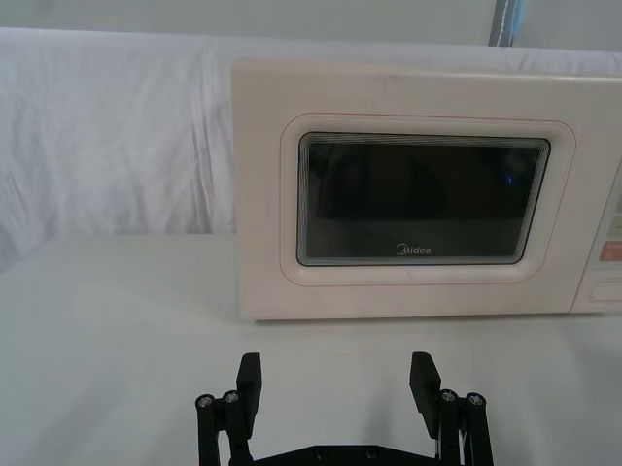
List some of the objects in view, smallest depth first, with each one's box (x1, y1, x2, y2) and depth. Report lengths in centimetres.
1. beige microwave oven: [232, 59, 622, 319]; 34.0 cm
2. white cloth: [0, 28, 622, 272]; 61.1 cm

